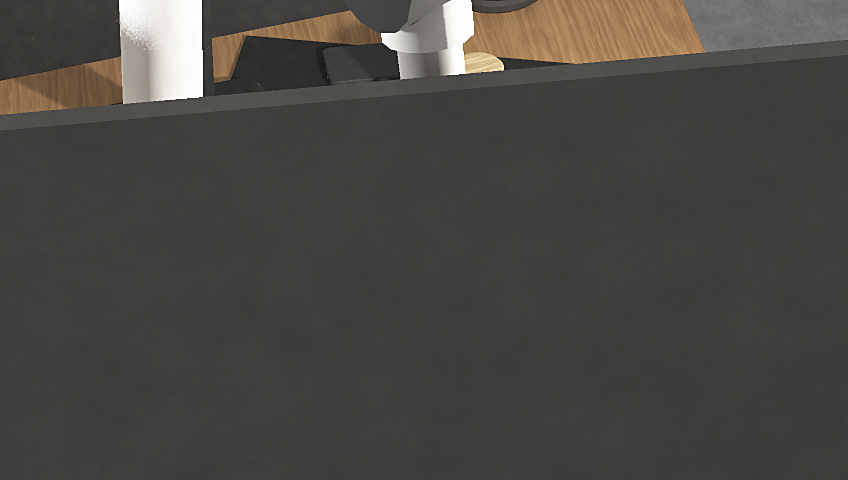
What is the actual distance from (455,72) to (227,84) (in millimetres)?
944

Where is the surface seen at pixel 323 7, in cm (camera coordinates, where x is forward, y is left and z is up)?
(278.4, 11.1, 25.7)

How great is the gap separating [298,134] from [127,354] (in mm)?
243

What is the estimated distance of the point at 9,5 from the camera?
2634mm

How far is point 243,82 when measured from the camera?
9.520 feet

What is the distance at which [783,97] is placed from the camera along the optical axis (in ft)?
6.345

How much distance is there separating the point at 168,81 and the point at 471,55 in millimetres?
563

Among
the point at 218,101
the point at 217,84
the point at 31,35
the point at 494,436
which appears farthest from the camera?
the point at 217,84

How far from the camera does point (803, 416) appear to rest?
7.058ft

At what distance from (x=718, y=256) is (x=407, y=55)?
0.980ft

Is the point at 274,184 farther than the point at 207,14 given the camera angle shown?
No

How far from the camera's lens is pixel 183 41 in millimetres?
2260

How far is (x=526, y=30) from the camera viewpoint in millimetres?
3016

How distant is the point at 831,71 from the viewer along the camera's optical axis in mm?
1926

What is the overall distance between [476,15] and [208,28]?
44.4 centimetres

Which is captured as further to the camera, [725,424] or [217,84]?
[217,84]

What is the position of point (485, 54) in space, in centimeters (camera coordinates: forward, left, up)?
(276.5, -6.8, 20.4)

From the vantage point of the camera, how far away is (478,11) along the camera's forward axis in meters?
3.040

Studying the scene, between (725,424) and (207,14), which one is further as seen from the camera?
(207,14)

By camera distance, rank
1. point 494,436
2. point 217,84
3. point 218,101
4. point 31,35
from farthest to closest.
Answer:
point 217,84, point 31,35, point 494,436, point 218,101

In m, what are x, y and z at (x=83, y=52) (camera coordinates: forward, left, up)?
(2.703, 0.366, 0.201)

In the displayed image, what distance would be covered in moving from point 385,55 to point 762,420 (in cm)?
94.7

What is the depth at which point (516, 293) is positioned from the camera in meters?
2.011
